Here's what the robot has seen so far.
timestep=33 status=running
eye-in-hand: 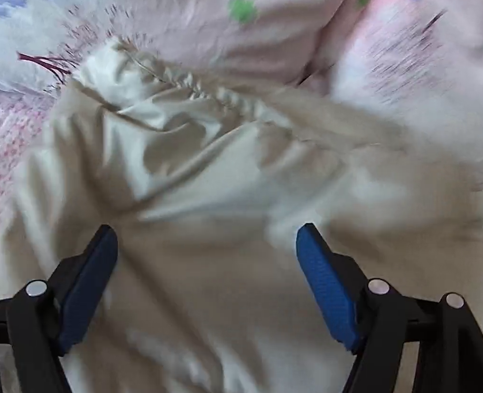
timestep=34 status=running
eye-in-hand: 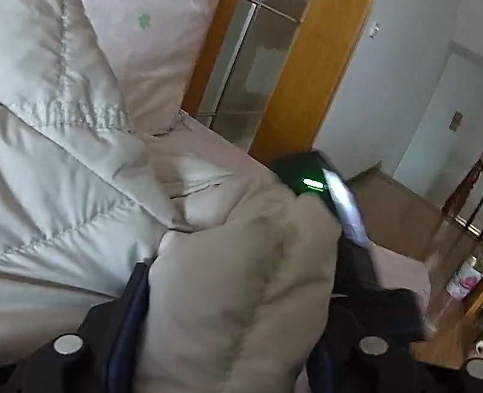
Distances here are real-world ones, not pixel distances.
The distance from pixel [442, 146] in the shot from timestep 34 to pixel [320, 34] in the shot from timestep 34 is 3330 mm.
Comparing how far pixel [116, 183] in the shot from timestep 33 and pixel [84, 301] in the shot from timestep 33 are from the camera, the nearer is pixel [84, 301] in the shot from timestep 33.
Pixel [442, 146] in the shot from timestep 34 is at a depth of 4249 mm.
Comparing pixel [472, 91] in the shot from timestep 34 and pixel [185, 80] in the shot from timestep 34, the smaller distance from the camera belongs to pixel [185, 80] in the shot from timestep 34.
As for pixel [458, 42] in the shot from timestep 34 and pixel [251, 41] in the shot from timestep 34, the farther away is pixel [458, 42] in the shot from timestep 34.
